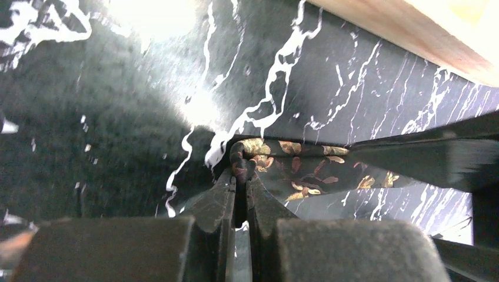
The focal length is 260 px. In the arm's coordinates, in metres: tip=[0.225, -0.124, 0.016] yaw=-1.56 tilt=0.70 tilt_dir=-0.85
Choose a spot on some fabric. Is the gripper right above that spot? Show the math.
Fabric: pixel (302, 170)
Going straight down, the gripper lands at: (237, 170)
Offset right in the image: about 0.055 m
Offset up in the image: about -0.018 m
Image right, in the arm's axes = (cos(yaw), sin(yaw)) = (cos(-1.56), sin(-1.56)) = (0.011, -1.000)
Image up, in the arm's axes = (-sin(yaw), cos(yaw)) = (1.000, 0.011)
Move = offset right * image right + offset up * image up = 0.055 * (0.011, -1.000) + (-0.018) * (1.000, 0.011) = (-0.017, -0.055) m
New position = tip + move = (0.225, -0.124) + (-0.017, -0.055) = (0.208, -0.179) m
Distance to move = sqrt((-0.017)^2 + (-0.055)^2) = 0.058 m
Lined up (within 0.02 m)? 0.058 >= 0.02, so no
